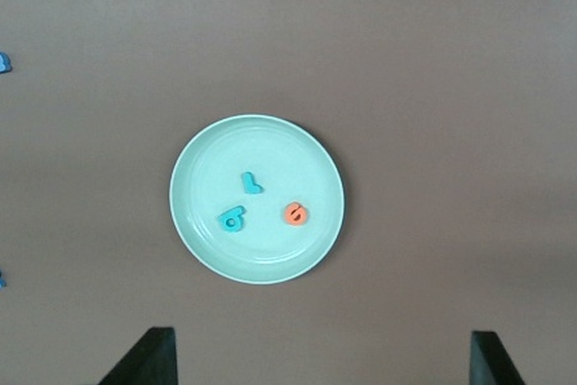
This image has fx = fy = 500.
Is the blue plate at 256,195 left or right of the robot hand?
I'd say left.
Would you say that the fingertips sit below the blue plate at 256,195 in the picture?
Yes.
